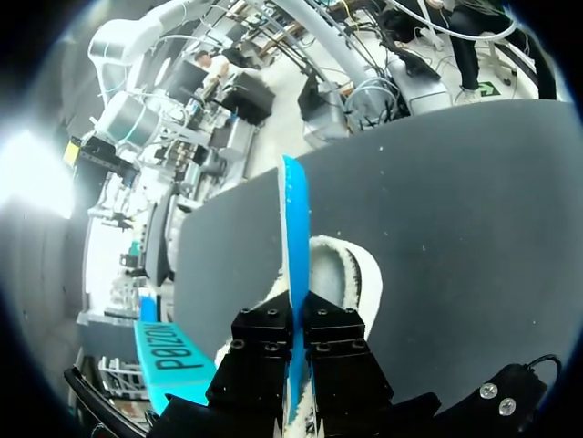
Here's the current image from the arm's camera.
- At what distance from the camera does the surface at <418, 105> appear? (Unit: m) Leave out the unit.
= 0.593
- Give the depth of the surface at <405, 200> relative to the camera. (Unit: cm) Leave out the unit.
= 15.5
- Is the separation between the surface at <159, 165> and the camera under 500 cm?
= Yes
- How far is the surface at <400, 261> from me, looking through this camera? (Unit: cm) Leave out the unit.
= 14.6
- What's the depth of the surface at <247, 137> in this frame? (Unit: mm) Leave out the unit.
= 1882
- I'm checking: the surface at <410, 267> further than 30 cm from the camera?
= No
